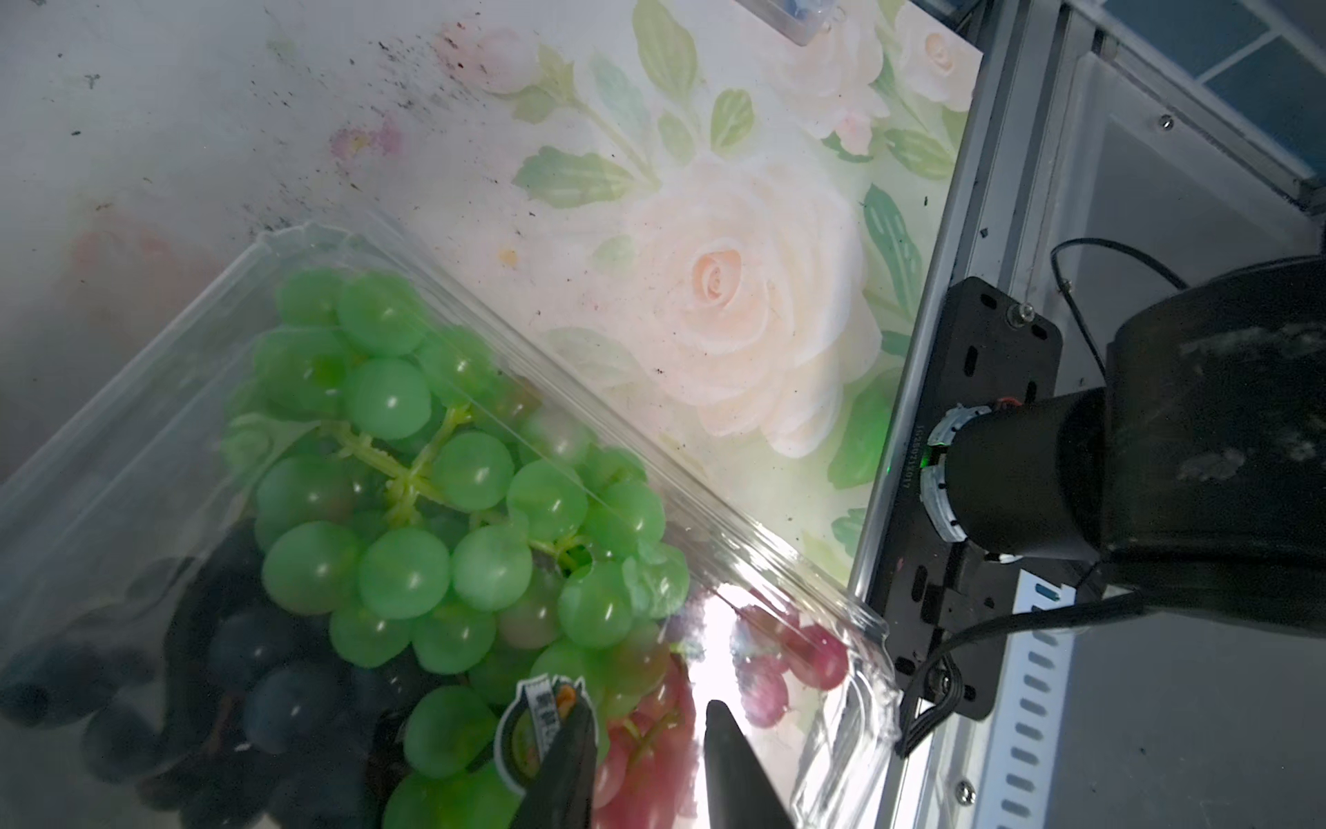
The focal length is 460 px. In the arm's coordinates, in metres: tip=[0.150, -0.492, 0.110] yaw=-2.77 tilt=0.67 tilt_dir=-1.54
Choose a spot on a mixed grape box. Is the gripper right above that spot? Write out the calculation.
Mixed grape box: at (342, 539)
Spot straight below the gripper: (630, 680)
Gap right in the image ≈ -0.065 m
Gap up in the image ≈ 0.032 m
Image right, in the arm's axes = (cos(yaw), sin(yaw)) = (cos(-2.77), sin(-2.77)) = (-0.932, -0.363)
Image up, in the arm's axes = (-sin(yaw), cos(yaw)) = (0.363, -0.932)
Move = gap right * image right + gap up * image up = -0.065 * (-0.932, -0.363) + 0.032 * (0.363, -0.932) = (0.072, -0.006) m
Goal = tip + move = (0.150, -0.492) + (0.072, -0.006) = (0.222, -0.498) m
Length of the move = sqrt(0.072^2 + (-0.006)^2) = 0.072 m
Lined up (within 0.02 m)? 0.072 >= 0.02, so no
